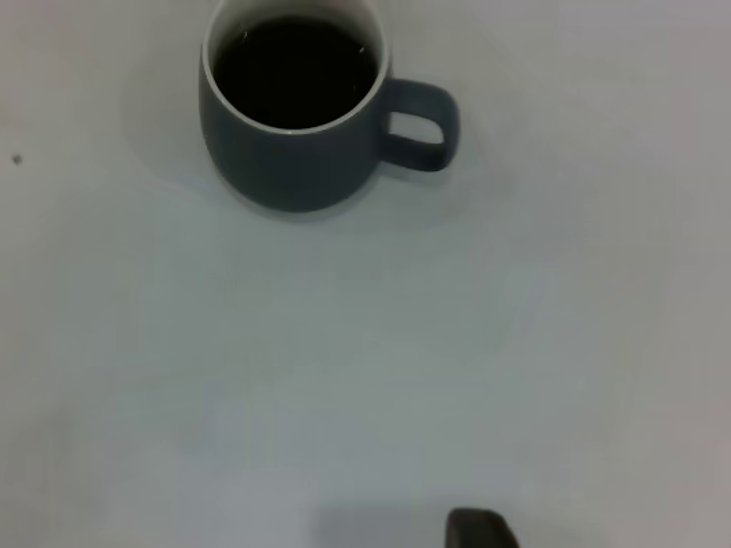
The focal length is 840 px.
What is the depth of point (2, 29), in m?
0.475
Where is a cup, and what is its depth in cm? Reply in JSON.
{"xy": [284, 169], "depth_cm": 39.7}
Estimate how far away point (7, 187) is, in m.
0.452
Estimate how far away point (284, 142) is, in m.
0.374
